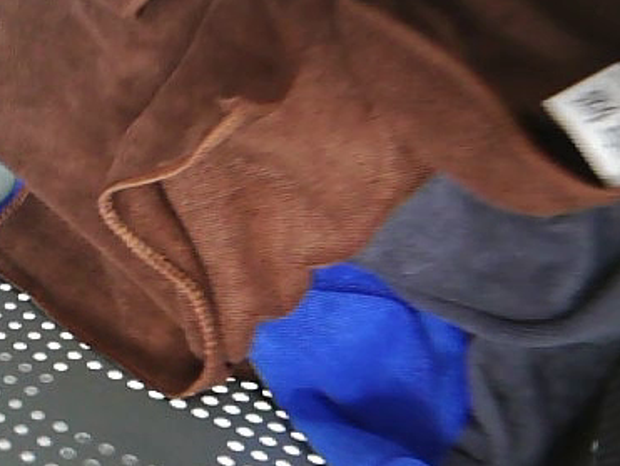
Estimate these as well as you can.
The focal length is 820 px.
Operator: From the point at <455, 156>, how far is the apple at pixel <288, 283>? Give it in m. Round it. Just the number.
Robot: No apple visible
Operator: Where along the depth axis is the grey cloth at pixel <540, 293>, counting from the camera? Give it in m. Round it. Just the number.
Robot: 0.28
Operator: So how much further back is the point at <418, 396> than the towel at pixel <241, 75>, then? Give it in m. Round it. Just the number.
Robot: 0.04
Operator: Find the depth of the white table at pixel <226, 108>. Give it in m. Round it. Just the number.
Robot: Can't see any white table
